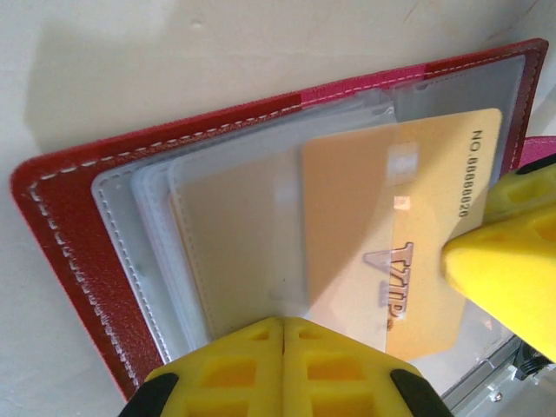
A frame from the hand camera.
**Question:** How much is the distance from the yellow-orange credit card @ (434, 200) to the dark red card holder @ (60, 226)? I need it in centimeters. Just the number.
**Answer:** 8.9

**Question:** Need depth of the dark red card holder @ (60, 226) from the camera. I need it in centimeters. Just the number.
**Answer:** 5.9

**Question:** Please determine how far apart point (478, 27) and point (237, 78) are. I need it in centimeters. Just the number.
**Answer:** 8.4

**Question:** If I'm looking through this camera, how far away is the yellow-orange credit card @ (434, 200)? I need it in centimeters. Just the number.
**Answer:** 9.4

**Question:** For my depth test, please say which of point (428, 282) and point (237, 78) is the farther object.
**Answer:** point (428, 282)

**Question:** how far is it point (60, 365) to point (123, 255)
I need it in centimeters. Just the number.
**Answer:** 3.3

**Question:** From the viewpoint of this shot, is point (478, 27) under 5 cm away?
**Answer:** no

